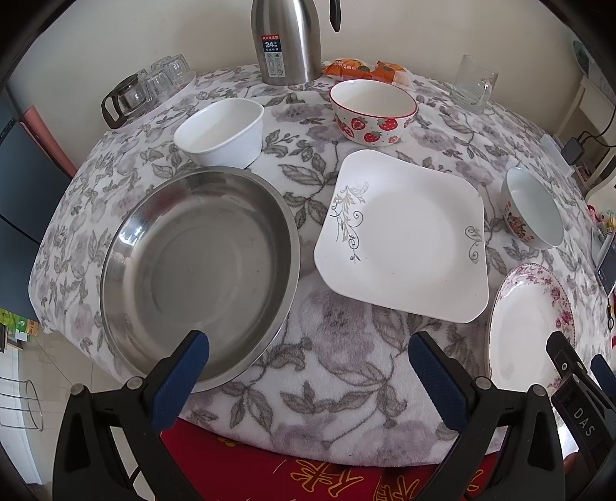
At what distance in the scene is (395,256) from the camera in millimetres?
217

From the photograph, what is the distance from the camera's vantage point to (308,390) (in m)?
0.182

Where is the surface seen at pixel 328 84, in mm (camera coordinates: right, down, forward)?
(40, -345, 355)

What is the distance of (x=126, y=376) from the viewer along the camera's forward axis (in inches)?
7.38

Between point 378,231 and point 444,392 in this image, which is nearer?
point 444,392

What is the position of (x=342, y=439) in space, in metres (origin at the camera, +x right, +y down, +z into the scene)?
(0.030, 0.149, 0.161)

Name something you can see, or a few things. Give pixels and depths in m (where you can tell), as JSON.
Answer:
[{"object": "pale blue bowl", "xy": [533, 208]}, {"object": "strawberry bowl", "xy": [372, 112]}, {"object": "steel basin", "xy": [200, 270], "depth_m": 0.230}, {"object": "glass mug", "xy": [472, 83]}, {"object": "white square bowl", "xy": [221, 131], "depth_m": 0.292}, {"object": "square white plate", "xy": [404, 235], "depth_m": 0.224}]

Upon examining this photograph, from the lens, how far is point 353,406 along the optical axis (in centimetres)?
17.3

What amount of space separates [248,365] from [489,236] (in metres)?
0.293

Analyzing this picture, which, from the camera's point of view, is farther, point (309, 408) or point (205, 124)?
point (205, 124)

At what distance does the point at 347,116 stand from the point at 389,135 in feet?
0.184

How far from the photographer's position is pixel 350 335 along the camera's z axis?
197mm

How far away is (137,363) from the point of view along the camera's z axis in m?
0.170

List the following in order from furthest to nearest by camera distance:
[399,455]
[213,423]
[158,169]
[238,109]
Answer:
[158,169]
[238,109]
[213,423]
[399,455]

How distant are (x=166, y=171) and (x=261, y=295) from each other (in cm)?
25.4

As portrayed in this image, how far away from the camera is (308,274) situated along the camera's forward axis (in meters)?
0.220

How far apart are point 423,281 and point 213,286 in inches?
8.04

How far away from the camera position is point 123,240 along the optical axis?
0.734 feet
